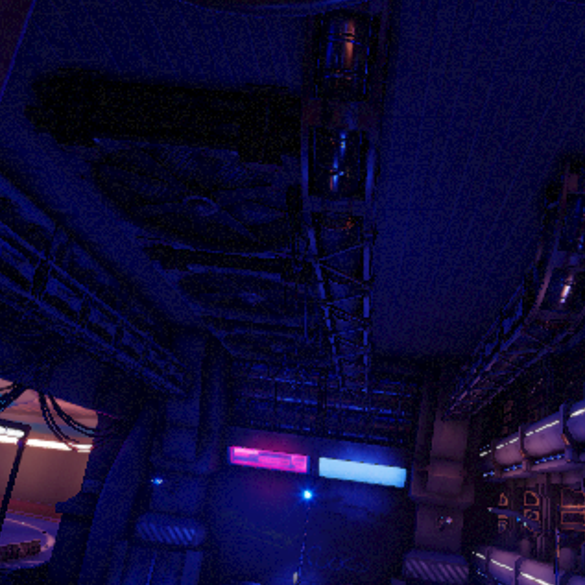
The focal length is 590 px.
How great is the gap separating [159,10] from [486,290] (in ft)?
41.3

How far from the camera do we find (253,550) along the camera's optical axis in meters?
30.2

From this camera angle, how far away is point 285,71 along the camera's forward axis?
34.4ft

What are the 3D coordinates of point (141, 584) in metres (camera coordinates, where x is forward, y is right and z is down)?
(26.76, -6.72, 13.23)

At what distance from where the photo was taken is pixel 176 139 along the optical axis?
11031 mm

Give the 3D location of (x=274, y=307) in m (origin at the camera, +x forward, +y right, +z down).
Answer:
(19.93, -0.52, 0.54)

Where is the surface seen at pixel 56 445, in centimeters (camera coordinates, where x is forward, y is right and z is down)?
(7400, -2836, 1885)

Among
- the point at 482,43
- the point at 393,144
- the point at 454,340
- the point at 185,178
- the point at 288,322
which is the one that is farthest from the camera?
the point at 454,340

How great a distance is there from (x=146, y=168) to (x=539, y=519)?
17914mm

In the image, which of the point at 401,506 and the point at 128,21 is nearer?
the point at 128,21

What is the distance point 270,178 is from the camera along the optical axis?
11505 mm

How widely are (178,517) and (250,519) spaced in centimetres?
421

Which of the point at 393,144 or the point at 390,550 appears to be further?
the point at 390,550

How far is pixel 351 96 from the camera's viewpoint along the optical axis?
8.29m

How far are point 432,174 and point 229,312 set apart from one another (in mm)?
10479

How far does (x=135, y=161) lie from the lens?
40.1ft

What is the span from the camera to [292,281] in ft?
55.0

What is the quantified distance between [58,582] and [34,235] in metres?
20.0

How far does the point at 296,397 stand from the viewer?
30.8m

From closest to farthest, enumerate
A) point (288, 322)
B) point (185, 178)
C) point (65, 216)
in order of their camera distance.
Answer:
point (185, 178), point (65, 216), point (288, 322)

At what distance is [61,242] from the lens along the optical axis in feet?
63.0

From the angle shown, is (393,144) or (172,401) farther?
(172,401)

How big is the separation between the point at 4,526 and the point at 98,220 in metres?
48.0
